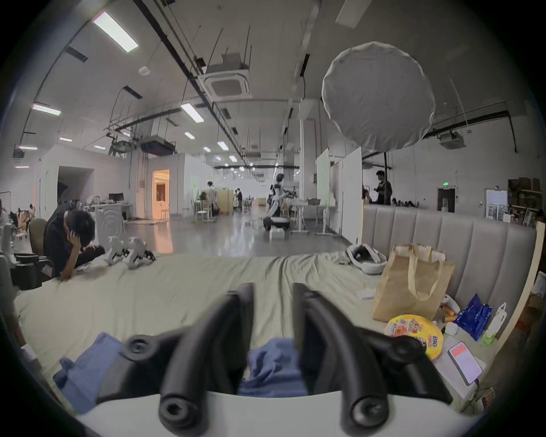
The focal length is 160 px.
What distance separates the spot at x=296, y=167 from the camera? around 674.3 centimeters
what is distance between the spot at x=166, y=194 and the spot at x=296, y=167 around 596.7 centimeters
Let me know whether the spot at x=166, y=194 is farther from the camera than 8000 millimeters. nope
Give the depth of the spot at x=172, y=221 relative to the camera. around 554.7 centimeters
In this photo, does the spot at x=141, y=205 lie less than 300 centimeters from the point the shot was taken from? nope
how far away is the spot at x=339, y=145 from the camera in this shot around 615.0 centimeters
